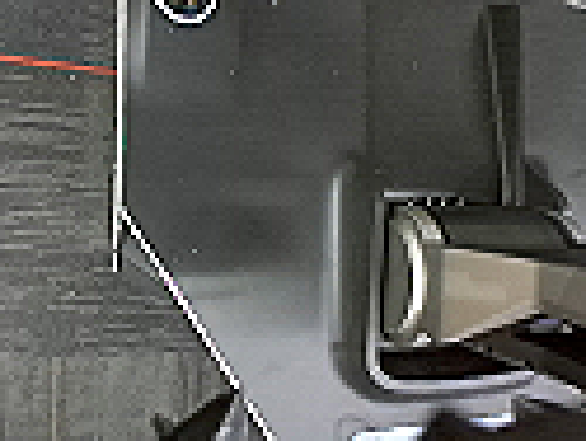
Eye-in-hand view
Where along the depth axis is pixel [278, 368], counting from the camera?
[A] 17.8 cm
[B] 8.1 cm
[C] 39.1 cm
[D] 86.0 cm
C
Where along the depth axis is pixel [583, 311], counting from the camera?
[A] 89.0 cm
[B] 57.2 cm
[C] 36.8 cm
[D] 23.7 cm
D
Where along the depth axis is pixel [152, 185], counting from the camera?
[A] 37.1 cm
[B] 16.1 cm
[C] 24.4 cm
A
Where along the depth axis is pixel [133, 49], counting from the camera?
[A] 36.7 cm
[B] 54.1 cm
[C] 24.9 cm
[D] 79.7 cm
A
